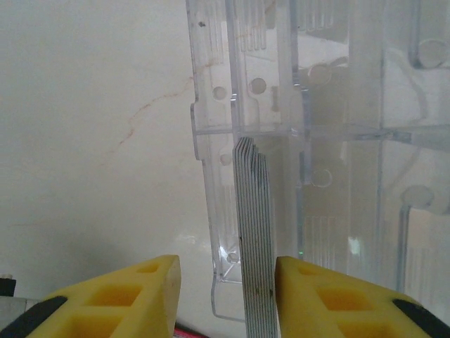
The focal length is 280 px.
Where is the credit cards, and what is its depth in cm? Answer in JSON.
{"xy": [253, 232], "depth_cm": 8.6}
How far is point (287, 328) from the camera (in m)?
0.08
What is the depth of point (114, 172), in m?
0.18
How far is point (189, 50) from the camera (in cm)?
15.0
